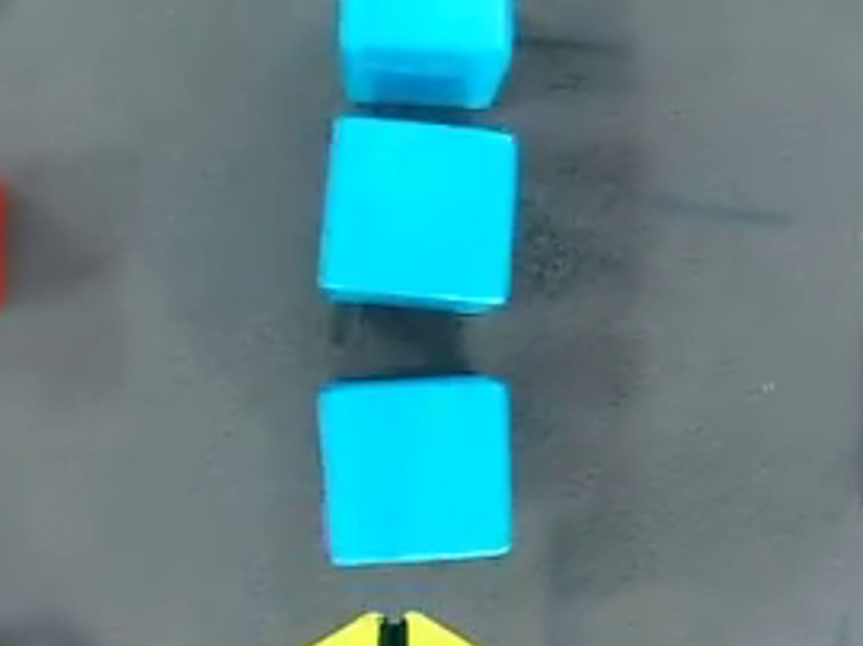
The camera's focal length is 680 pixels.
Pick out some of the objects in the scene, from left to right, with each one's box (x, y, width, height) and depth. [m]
- blue cube: [320, 377, 191, 189]; 0.109 m
- blue cube: [320, 118, 198, 195]; 0.108 m

